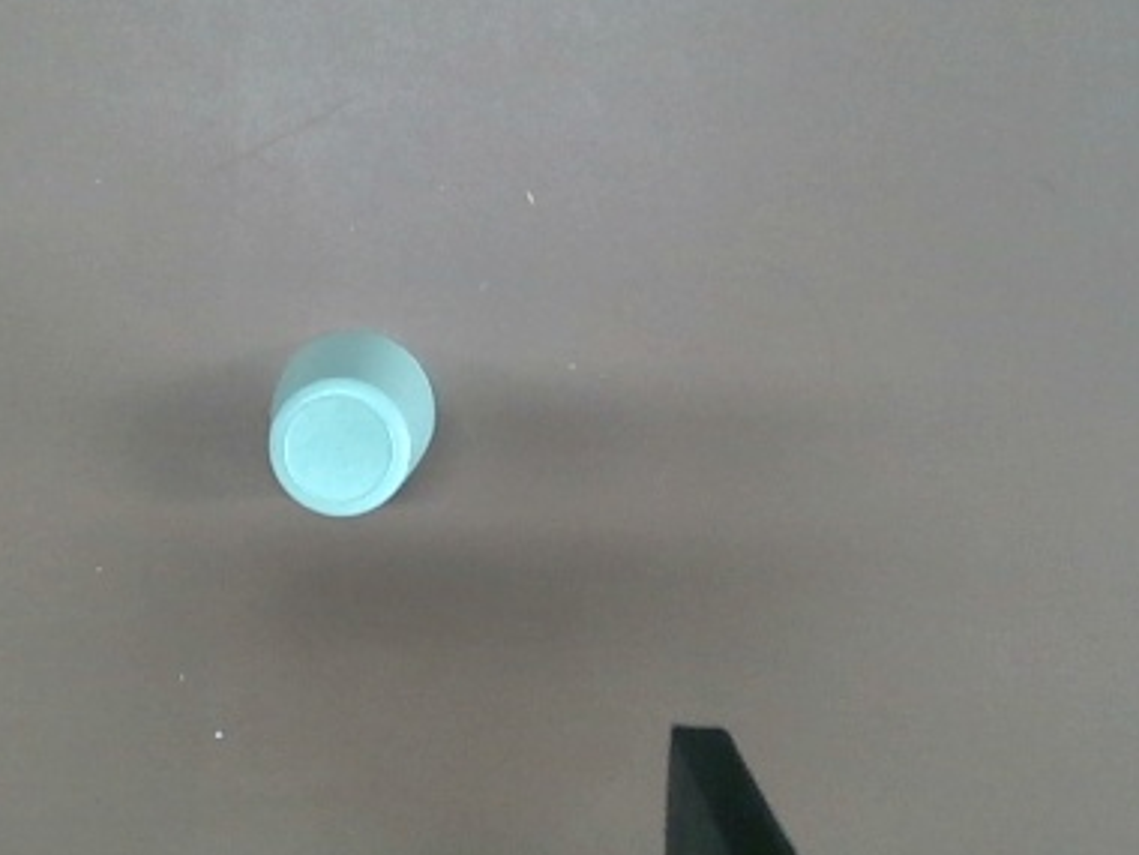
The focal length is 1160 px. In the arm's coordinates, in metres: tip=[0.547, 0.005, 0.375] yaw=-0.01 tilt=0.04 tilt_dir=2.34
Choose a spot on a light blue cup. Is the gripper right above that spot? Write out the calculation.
Light blue cup: at (352, 433)
Spot straight below the gripper: (401, 414)
Error right in the picture ≈ -0.020 m
Error up in the picture ≈ -0.007 m
Picture right, in the arm's axes = (cos(yaw), sin(yaw)) = (cos(-0.01), sin(-0.01)) = (1.000, -0.010)
Picture up, in the arm's axes = (-sin(yaw), cos(yaw)) = (0.010, 1.000)
Move = error right * picture right + error up * picture up = -0.020 * (1.000, -0.010) + (-0.007) * (0.010, 1.000) = (-0.020, -0.007) m
New position = tip + move = (0.547, 0.005) + (-0.020, -0.007) = (0.527, -0.002) m
Distance to move = sqrt((-0.020)^2 + (-0.007)^2) = 0.021 m
Lined up (within 0.02 m)? 0.021 >= 0.02, so no
